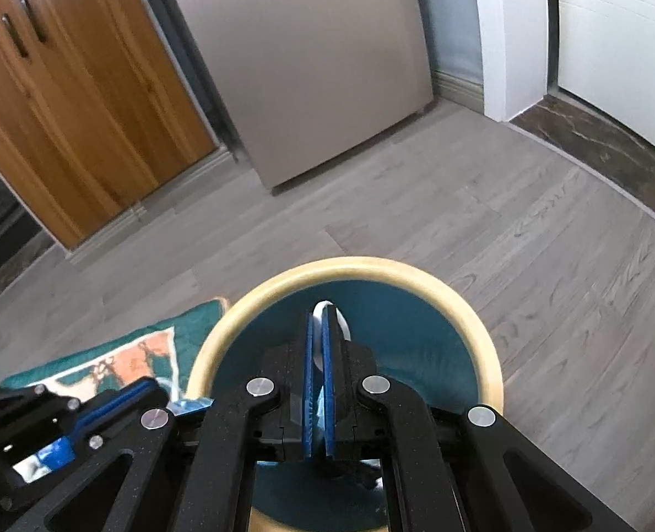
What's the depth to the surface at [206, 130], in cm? 87.4 centimeters.
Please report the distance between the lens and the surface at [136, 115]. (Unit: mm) 734 millimeters.
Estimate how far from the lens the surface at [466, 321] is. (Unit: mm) 253 millimeters.
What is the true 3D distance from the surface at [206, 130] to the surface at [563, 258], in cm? 94.4 centimeters.
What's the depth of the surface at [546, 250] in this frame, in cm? 55.1 centimeters.
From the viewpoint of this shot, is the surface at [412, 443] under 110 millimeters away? Yes.
